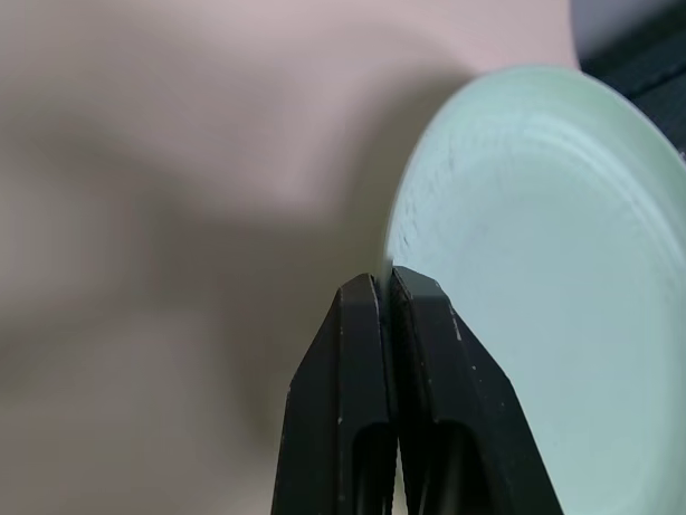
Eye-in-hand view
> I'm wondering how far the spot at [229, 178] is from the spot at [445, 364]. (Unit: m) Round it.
0.08
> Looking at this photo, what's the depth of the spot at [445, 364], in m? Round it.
0.07
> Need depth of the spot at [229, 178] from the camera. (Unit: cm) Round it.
12
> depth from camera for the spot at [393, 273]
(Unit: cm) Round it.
9
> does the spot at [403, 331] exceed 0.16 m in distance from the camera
No.
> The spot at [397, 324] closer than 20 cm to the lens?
Yes.
